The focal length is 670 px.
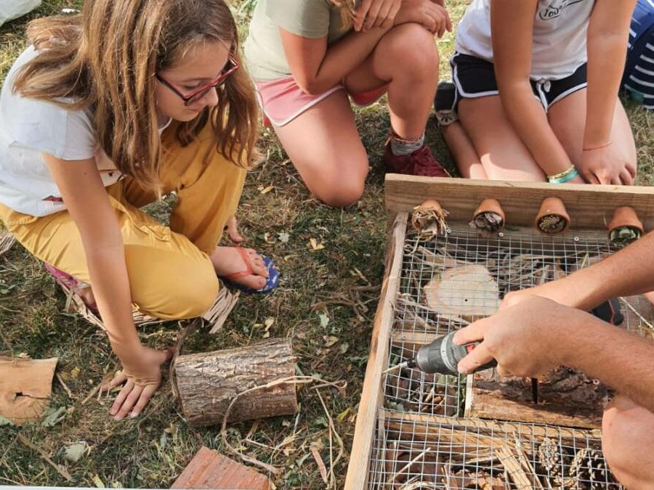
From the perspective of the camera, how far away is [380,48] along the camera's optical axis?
2.52 metres

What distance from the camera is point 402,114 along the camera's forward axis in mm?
2678

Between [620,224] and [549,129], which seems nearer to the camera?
[620,224]

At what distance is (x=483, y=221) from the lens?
226 centimetres

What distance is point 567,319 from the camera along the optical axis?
4.72ft

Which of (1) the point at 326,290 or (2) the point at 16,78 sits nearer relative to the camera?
(2) the point at 16,78

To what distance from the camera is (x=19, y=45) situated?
139 inches

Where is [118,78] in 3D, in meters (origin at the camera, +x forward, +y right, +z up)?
(1.68, -0.52, 0.42)

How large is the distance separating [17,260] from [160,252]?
2.77ft

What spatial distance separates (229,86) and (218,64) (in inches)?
8.2

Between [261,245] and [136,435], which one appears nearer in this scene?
[136,435]

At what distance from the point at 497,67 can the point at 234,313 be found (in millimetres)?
1354

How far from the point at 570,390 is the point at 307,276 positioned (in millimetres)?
1089

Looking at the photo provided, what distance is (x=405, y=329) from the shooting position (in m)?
2.18

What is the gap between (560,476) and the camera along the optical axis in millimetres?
1818

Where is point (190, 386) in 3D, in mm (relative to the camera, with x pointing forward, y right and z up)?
(2049, -417, -431)

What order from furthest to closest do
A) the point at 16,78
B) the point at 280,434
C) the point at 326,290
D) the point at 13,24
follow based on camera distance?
1. the point at 13,24
2. the point at 326,290
3. the point at 280,434
4. the point at 16,78

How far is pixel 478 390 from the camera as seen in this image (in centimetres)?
193

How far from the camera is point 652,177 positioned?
2897 millimetres

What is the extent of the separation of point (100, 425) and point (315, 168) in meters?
1.22

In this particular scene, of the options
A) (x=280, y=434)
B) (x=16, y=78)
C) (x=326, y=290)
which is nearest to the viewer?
(x=16, y=78)

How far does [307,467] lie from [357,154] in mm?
1238

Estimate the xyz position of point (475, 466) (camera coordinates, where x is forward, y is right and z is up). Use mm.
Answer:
(1860, 414, -618)
